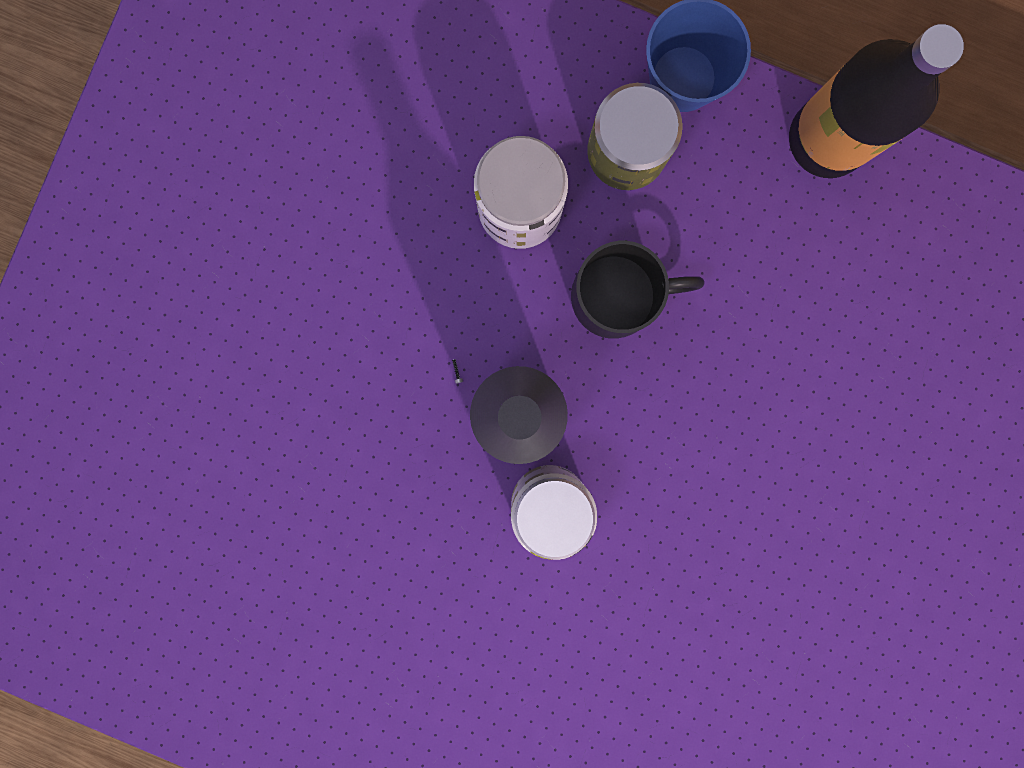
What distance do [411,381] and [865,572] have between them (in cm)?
45.5

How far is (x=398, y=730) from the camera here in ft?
3.765

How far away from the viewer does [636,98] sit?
104.3 cm

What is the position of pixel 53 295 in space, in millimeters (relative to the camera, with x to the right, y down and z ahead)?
(-425, -82, 1152)

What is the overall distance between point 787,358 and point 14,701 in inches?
53.70

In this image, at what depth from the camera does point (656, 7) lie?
1.908 metres

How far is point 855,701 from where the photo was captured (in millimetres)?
1148

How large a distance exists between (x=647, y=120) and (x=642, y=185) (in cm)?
10.0

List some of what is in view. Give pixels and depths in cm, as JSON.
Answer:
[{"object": "mug", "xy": [624, 289], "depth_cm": 114.8}]

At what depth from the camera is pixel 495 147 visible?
100.4 cm

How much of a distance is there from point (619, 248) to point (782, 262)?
6.72 inches

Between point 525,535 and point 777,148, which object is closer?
point 525,535

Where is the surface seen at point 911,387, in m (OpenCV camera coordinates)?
(0.370, 0.003, 1.151)

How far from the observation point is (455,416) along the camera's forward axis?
1.150m

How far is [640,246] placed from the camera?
3.458 ft

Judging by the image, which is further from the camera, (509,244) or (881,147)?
(509,244)

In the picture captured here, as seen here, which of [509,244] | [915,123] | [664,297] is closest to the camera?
[915,123]

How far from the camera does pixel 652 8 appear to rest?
191.4cm
